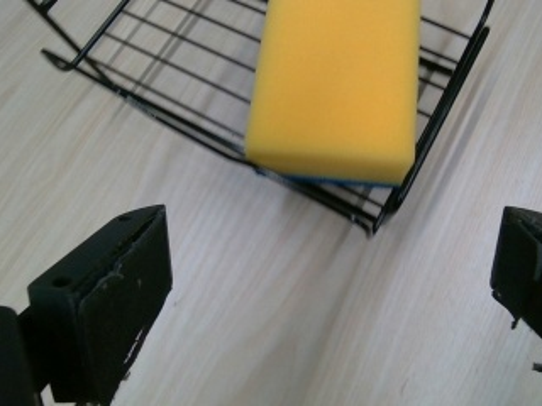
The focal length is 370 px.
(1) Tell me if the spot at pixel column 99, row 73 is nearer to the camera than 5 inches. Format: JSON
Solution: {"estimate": false}
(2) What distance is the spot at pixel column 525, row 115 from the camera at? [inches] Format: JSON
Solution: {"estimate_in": 8.1}
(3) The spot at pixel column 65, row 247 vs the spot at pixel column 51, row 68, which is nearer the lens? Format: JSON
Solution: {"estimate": "spot at pixel column 65, row 247"}
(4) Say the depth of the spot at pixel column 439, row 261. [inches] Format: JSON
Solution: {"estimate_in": 7.5}
